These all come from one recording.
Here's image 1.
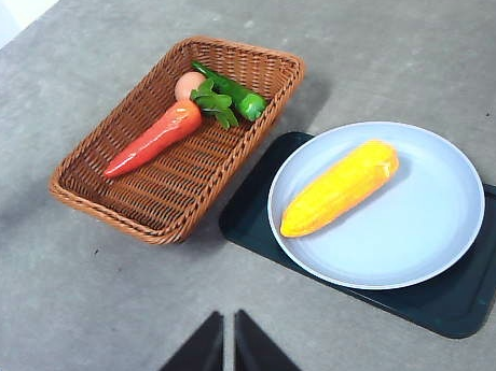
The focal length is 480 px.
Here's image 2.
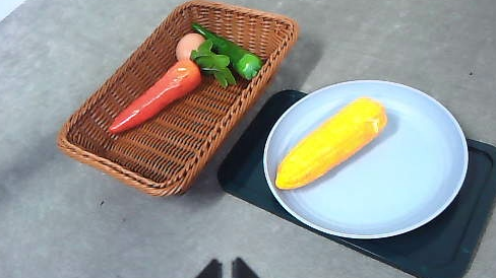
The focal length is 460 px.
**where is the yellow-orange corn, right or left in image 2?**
Right

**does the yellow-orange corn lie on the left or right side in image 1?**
Right

